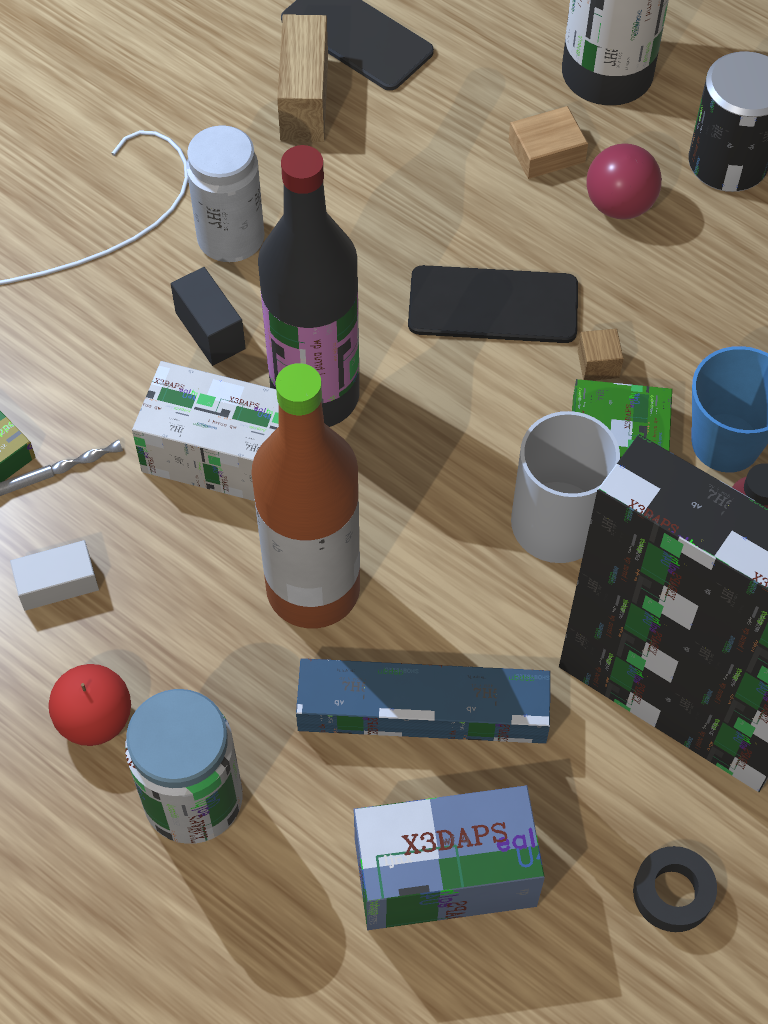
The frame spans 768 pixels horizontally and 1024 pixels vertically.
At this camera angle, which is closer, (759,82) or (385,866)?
(385,866)

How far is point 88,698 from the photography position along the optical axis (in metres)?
1.33

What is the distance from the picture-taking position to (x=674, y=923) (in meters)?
1.29

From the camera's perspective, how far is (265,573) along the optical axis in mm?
1388

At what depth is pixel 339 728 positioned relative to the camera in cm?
137.0

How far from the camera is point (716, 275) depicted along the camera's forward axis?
1589mm

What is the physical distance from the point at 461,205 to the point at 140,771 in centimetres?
64.8

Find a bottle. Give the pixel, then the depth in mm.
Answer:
[311, 288], 1341 mm

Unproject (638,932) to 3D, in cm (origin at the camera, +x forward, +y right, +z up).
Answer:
(130.6, 18.6, -30.7)

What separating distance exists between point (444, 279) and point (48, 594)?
0.45 m

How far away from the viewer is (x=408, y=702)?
1.35 meters

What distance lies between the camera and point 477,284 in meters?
1.57

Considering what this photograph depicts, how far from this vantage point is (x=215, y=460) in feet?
4.71

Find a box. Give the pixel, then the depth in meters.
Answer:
(208, 316), 1.511 meters

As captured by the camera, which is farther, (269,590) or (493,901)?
(269,590)

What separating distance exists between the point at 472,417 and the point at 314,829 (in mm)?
385

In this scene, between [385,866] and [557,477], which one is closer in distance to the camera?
[385,866]

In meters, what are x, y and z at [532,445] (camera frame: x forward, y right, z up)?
(1.408, 0.117, 0.052)

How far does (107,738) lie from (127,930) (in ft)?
0.47
